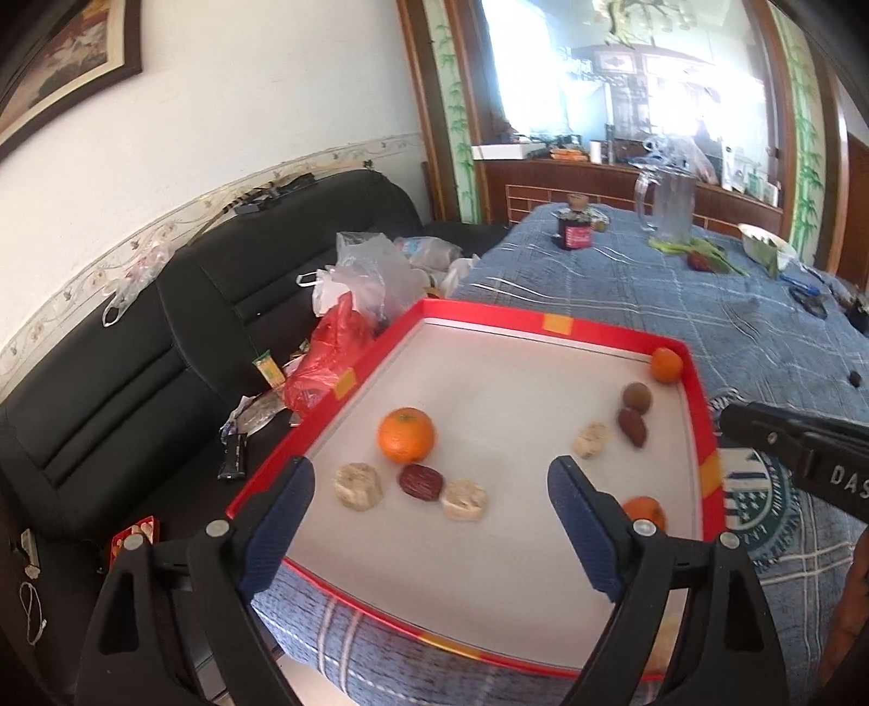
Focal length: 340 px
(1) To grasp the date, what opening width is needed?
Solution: ~25 millimetres.
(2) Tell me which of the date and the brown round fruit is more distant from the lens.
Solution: The brown round fruit.
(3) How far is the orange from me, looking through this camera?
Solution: ~185 millimetres.
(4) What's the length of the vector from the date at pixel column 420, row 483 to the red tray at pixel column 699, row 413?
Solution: ~197 millimetres.
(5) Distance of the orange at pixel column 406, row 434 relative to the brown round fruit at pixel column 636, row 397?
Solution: ~158 millimetres.
